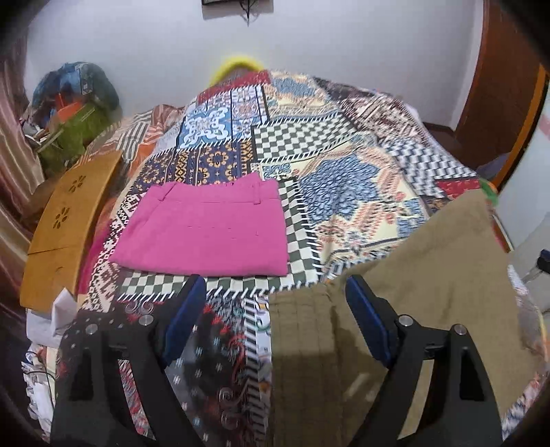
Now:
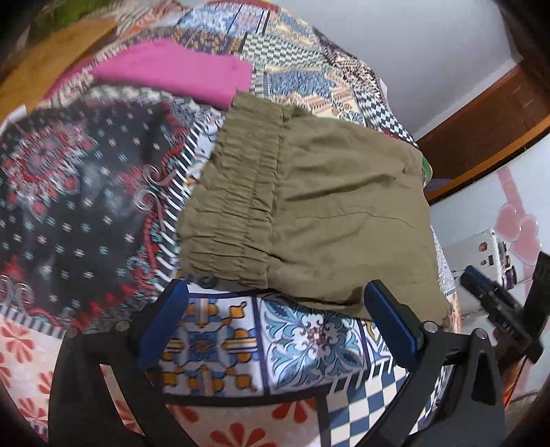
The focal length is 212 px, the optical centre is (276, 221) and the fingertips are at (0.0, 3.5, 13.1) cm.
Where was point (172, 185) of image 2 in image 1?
[249, 396]
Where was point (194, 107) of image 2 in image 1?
[237, 290]
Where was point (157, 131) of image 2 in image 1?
[212, 351]
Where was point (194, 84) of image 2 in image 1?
[226, 264]
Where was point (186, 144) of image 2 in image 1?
[246, 350]
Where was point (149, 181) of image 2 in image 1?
[227, 404]
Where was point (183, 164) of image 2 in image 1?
[252, 371]
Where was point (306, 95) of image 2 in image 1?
[351, 214]
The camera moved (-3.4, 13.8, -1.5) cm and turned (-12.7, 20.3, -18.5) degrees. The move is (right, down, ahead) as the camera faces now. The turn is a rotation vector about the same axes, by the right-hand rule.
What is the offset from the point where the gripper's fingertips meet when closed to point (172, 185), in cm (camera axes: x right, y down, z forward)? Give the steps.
Match in image 1: (249, 396)
Lens distortion: too large to triangulate
Depth ≈ 16.6 cm
Right of the camera ≈ -9.0 cm
Down from the camera ≈ -3.2 cm
Offset = (right, down, depth) - fingertips = (-9.0, -3.2, 16.6) - (0.0, 3.5, 13.1) = (-9.0, -6.7, 3.5) cm
If I closed now, would that point be between the fingertips? no
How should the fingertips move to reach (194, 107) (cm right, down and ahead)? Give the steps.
Match in image 1: (237, 290)
Lens distortion: too large to triangulate
Depth ≈ 21.8 cm
Right of the camera ≈ -10.0 cm
Down from the camera ≈ -13.9 cm
Offset = (right, down, depth) - fingertips = (-10.0, -13.9, 21.8) - (0.0, 3.5, 13.1) = (-10.0, -17.4, 8.7) cm
If I closed now, would that point be between the fingertips? no
